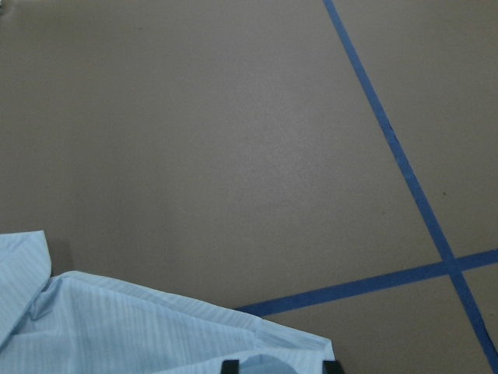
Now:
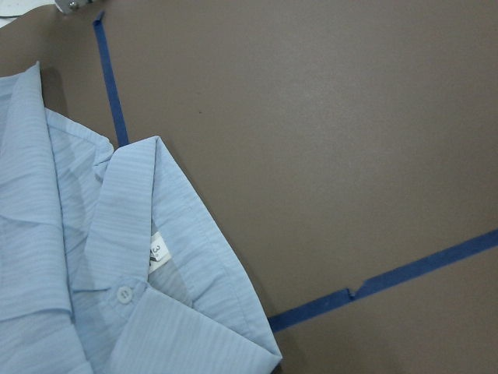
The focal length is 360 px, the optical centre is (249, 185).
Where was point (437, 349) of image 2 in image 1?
out of view
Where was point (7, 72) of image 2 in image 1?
out of view
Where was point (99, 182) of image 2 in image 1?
out of view
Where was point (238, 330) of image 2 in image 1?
out of view
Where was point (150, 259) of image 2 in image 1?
out of view
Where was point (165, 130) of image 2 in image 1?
out of view
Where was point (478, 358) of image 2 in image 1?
out of view
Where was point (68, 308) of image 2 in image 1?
out of view
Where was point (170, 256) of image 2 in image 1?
out of view
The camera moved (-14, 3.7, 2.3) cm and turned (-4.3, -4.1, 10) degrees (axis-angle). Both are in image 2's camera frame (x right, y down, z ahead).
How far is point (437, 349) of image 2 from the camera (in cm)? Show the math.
In image 1: out of view, so can't triangulate
Estimated depth ≈ 22.0 cm
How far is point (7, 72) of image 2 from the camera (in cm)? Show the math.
In image 1: out of view, so can't triangulate
Estimated depth ≈ 38.4 cm
